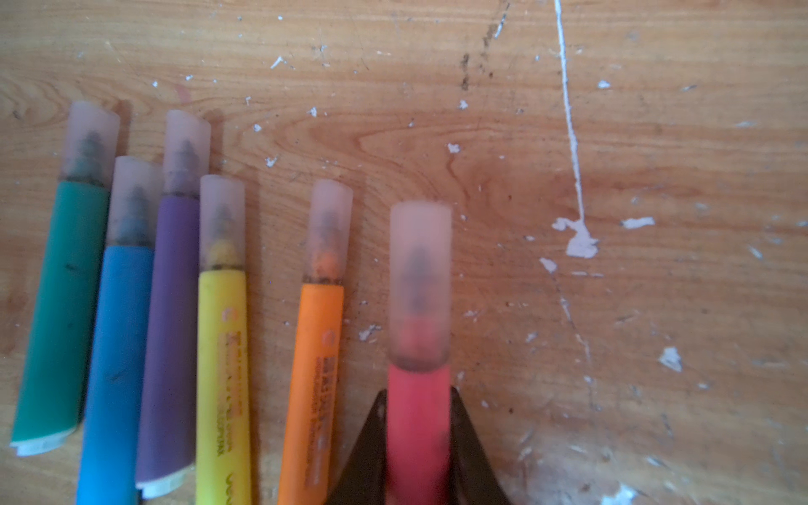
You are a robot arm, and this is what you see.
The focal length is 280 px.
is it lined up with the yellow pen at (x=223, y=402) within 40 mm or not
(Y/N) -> N
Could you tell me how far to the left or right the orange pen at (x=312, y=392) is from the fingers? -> 32 mm to the left
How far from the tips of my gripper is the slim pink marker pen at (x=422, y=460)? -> 28 mm
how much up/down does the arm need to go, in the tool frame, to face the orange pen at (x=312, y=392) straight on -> 4 mm up
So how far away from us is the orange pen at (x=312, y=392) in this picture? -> 94 mm
